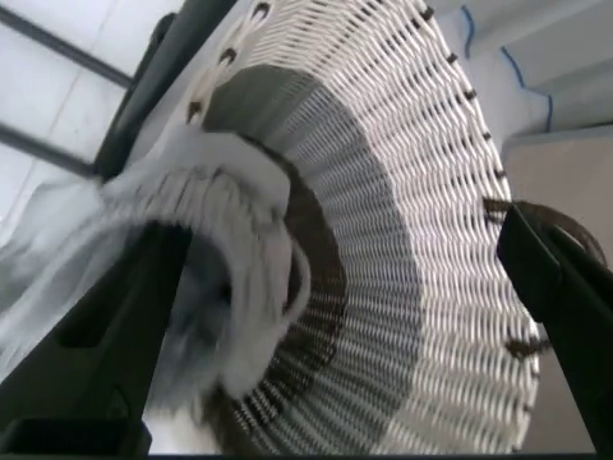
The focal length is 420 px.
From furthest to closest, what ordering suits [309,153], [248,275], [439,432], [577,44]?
1. [577,44]
2. [309,153]
3. [439,432]
4. [248,275]

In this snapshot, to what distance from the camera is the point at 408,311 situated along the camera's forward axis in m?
0.513

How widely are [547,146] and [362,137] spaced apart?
793 millimetres

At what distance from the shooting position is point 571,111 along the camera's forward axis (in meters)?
1.124

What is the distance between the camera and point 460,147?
36.9 centimetres

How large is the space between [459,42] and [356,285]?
753 mm

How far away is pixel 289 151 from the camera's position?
0.546m

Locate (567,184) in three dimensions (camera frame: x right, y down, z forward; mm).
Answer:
(614, -107, 948)

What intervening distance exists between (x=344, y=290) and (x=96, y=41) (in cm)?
50.7

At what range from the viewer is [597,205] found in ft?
2.906

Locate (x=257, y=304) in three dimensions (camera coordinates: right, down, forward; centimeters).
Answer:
(-1.9, 2.9, 16.1)

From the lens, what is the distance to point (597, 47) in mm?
909

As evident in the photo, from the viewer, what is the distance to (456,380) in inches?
17.01

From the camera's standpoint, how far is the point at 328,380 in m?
0.576

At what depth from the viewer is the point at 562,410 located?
0.812 metres

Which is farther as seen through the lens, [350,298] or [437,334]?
[350,298]

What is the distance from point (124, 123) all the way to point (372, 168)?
1.019 ft

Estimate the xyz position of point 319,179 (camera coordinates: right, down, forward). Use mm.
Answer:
(18, -67, 549)

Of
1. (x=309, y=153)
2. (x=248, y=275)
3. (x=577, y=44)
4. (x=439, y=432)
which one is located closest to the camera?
(x=248, y=275)

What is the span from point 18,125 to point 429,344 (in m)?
0.594

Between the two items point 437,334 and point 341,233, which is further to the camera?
point 341,233

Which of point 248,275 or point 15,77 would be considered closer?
point 248,275

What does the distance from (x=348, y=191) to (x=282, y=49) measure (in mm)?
201
